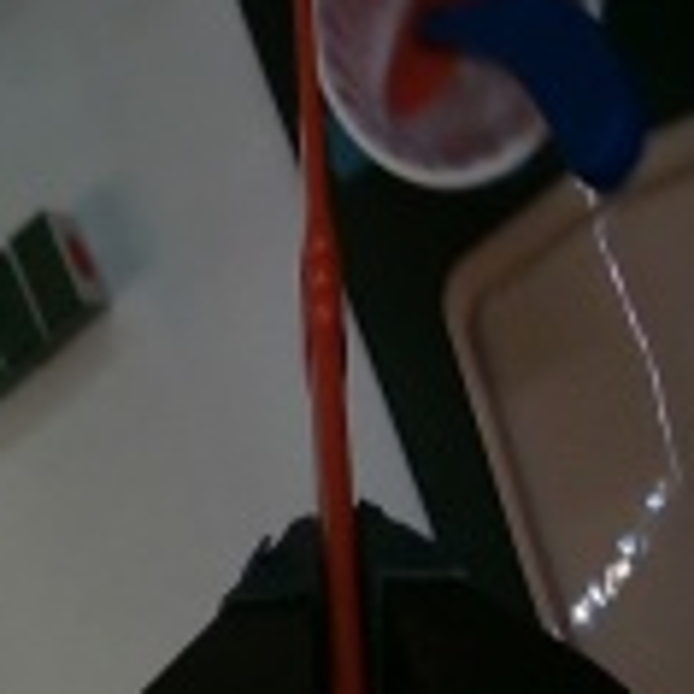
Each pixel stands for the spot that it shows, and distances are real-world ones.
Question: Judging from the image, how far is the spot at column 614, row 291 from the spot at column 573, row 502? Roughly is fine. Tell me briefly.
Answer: I get 0.07 metres.

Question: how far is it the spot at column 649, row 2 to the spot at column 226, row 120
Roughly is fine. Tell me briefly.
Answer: About 0.20 metres.

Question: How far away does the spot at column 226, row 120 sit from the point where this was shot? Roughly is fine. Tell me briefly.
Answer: Depth: 0.45 metres.

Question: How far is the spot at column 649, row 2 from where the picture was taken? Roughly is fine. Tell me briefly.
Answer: Maybe 0.43 metres.

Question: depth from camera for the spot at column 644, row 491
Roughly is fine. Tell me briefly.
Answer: Roughly 0.42 metres from the viewpoint.

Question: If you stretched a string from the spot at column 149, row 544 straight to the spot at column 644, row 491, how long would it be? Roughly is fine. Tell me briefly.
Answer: Straight line: 0.23 metres.

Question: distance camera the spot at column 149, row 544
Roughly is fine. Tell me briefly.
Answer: 0.45 metres from the camera.

